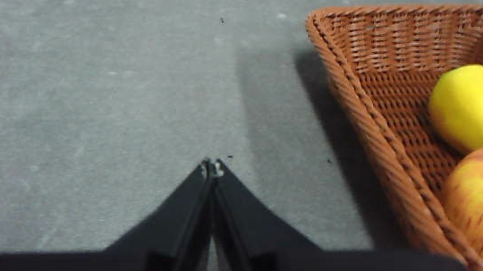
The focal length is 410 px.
Operator: What's the distance from my viewpoint to the red apple at (475, 198) in cm? A rough figure will do. Just the number.
Robot: 18
Operator: Lateral offset direction of the red apple at (475, 198) relative to the TCP: left or right?
Robot: right
Operator: How far across, left or right, is the yellow lemon at (463, 105) from the jaws in cm? A rough figure will do. Just the number. Positive means right.
Robot: 17
Operator: What's the distance from my viewpoint to the yellow lemon at (463, 105) in cm? A rough figure will do. Just the number.
Robot: 27
Operator: Robot, how far up or down in your own frame do you need to shift to line up with the red apple at (475, 198) in cm? A rough figure will do. Just the number. Positive means up.
Robot: -4
